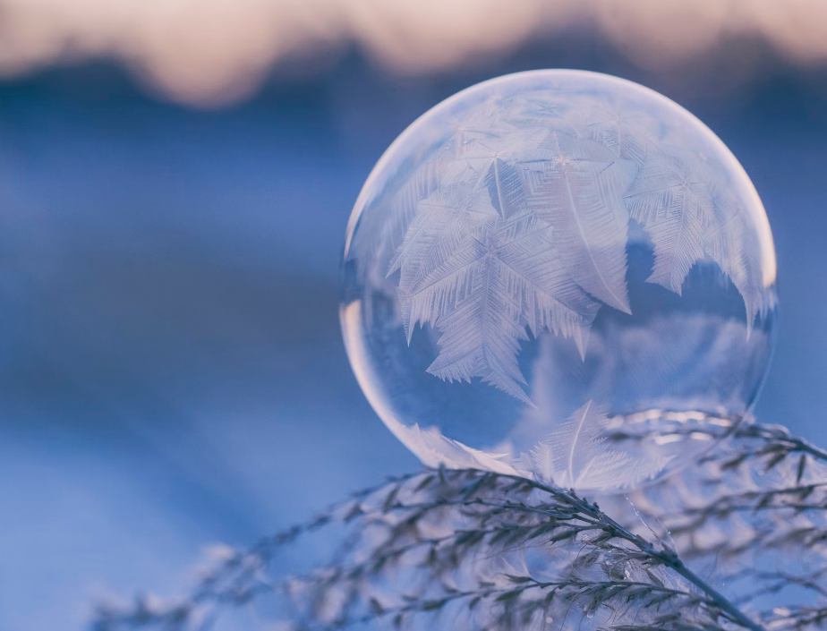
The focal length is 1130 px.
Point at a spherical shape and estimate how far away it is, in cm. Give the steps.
Pixel: (558, 285)
Endpoints: (344, 256), (773, 313)
Size in the image = sqrt((773 - 344)^2 + (313 - 256)^2) = 433 px
Actual size: about 5.0 cm
Depth = focal length * actual size / size in the image = 1130 * 5.0 / 433 = 13.0 cm
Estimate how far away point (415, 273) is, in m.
0.130
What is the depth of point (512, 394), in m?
0.128
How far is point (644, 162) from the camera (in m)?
0.130
